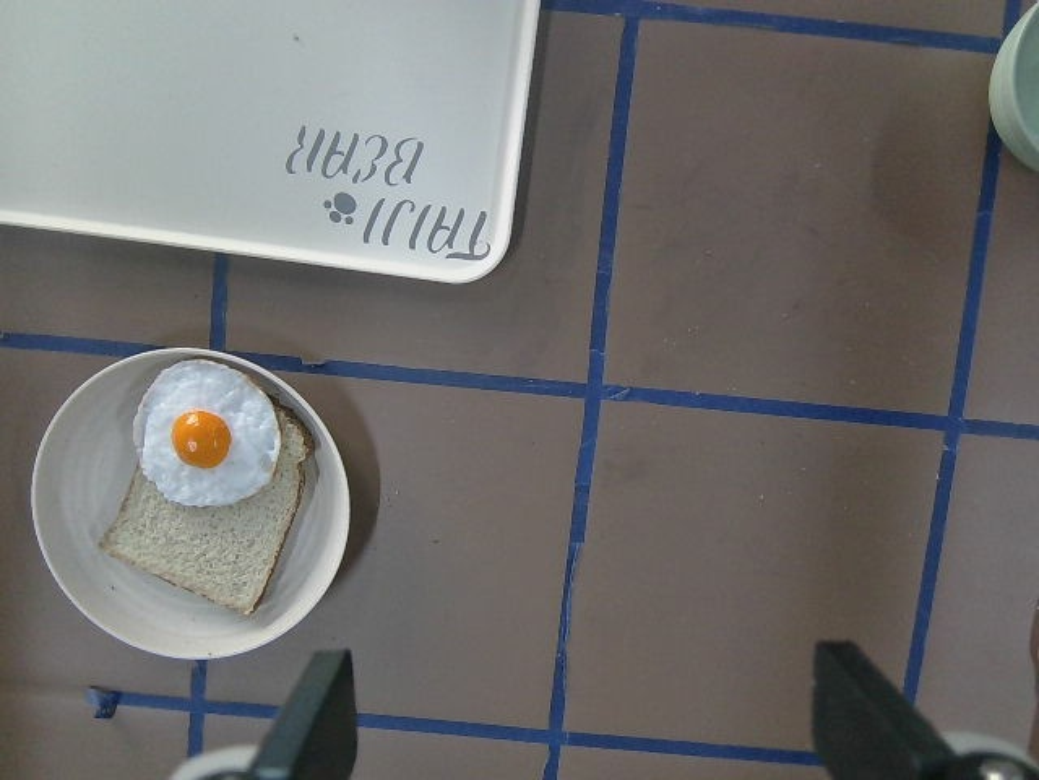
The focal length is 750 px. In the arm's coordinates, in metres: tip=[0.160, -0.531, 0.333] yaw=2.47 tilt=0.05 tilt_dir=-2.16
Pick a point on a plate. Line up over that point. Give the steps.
Plate: at (88, 455)
Spot straight below the gripper: (545, 454)
Offset right in the image ≈ -0.295 m
Offset up in the image ≈ 0.007 m
Image right, in the arm's axes = (cos(yaw), sin(yaw)) = (cos(2.47), sin(2.47)) = (-0.783, 0.622)
Image up, in the arm's axes = (-sin(yaw), cos(yaw)) = (-0.622, -0.783)
Move = offset right × image right + offset up × image up = -0.295 × (-0.783, 0.622) + 0.007 × (-0.622, -0.783) = (0.227, -0.189) m
New position = tip + move = (0.160, -0.531) + (0.227, -0.189) = (0.387, -0.720) m
Distance to move = √(0.227² + (-0.189)²) = 0.295 m
Already lined up (within 0.02 m)? 0.295 ≥ 0.02, so no
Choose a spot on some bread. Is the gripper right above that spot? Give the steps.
Bread: at (218, 553)
Spot straight below the gripper: (545, 454)
Offset right in the image ≈ -0.211 m
Offset up in the image ≈ -0.056 m
Image right, in the arm's axes = (cos(yaw), sin(yaw)) = (cos(2.47), sin(2.47)) = (-0.783, 0.622)
Image up, in the arm's axes = (-sin(yaw), cos(yaw)) = (-0.622, -0.783)
Move = offset right × image right + offset up × image up = -0.211 × (-0.783, 0.622) + (-0.056) × (-0.622, -0.783) = (0.200, -0.087) m
New position = tip + move = (0.160, -0.531) + (0.200, -0.087) = (0.360, -0.618) m
Distance to move = √(0.200² + (-0.087)²) = 0.218 m
Lined up (within 0.02 m)? 0.218 ≥ 0.02, so no
